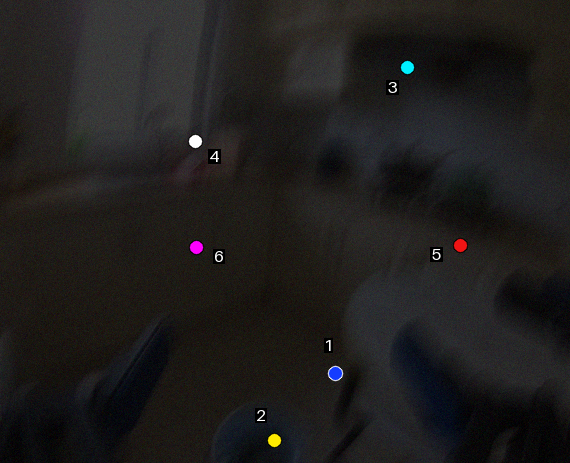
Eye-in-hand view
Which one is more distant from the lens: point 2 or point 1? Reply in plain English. Point 1 is the farther one.
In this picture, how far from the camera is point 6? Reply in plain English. About 1.24 metres.
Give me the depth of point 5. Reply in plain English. 1.03 metres, roughly.
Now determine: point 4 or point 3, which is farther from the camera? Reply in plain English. The farther one is point 4.
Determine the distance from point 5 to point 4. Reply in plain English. They're about 1.56 metres apart.
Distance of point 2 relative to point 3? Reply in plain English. ~1.81 metres
